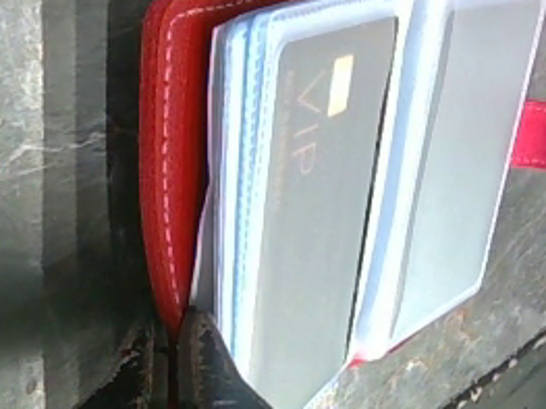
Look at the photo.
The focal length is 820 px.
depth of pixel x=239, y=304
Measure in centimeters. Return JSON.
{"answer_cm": 14.7}

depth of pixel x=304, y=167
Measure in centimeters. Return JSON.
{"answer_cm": 15.3}

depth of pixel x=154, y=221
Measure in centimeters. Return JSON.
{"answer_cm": 13.3}

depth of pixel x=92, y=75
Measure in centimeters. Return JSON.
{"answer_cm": 12.7}

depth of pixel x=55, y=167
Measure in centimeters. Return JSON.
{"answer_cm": 12.7}

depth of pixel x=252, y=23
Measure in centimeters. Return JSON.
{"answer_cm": 12.8}

